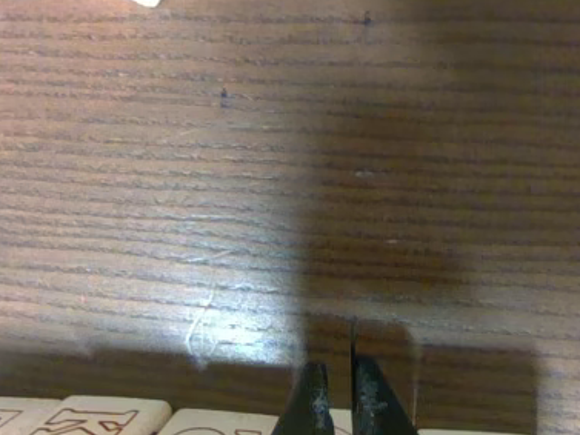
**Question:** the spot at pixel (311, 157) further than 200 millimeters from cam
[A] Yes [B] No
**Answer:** [B]

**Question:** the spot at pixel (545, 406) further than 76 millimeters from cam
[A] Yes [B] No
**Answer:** [A]

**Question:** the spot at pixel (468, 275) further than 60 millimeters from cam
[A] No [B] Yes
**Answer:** [B]

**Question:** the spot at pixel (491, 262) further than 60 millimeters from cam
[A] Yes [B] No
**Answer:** [A]

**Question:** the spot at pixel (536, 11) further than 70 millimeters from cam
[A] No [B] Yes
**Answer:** [B]

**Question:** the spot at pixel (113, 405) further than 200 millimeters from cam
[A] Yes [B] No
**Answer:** [B]

